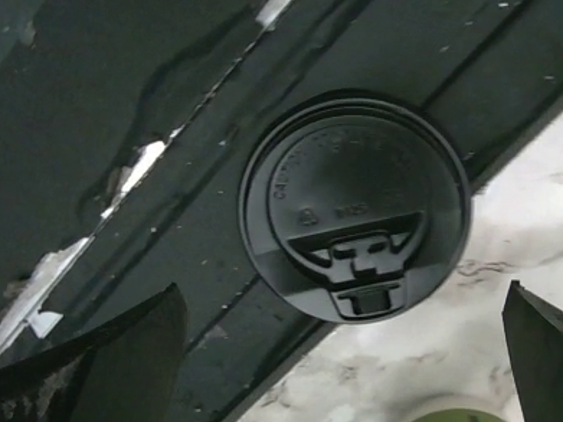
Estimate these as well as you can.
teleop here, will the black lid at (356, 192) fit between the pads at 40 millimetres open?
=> no
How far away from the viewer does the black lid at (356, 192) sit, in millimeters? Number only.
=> 205
